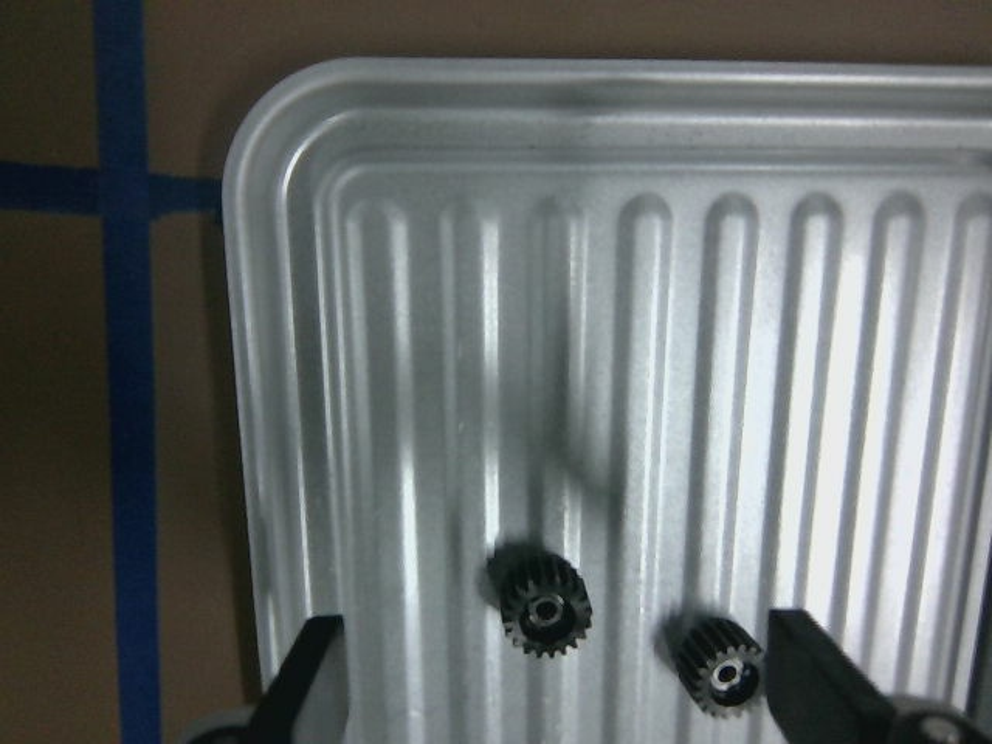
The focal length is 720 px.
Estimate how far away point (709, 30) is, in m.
0.16
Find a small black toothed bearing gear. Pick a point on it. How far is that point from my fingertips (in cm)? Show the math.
Where the fingertips would meet: at (552, 631), depth ≈ 16.0 cm
Small black toothed bearing gear: at (546, 608), depth ≈ 18.1 cm
Ahead = object depth - fingertip depth = 18.1 - 16.0 = 2.1 cm
Right of the fingertips ≈ 0.0 cm
Down from the fingertips ≈ 0.2 cm
Distance = sqrt(ahead^2 + right^2 + down^2) = sqrt(2.1^2 + 0.0^2 + 0.2^2) = 2.1 cm
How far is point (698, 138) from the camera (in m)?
0.17
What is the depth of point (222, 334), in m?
0.17
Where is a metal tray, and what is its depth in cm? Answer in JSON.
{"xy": [645, 318], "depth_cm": 17.4}
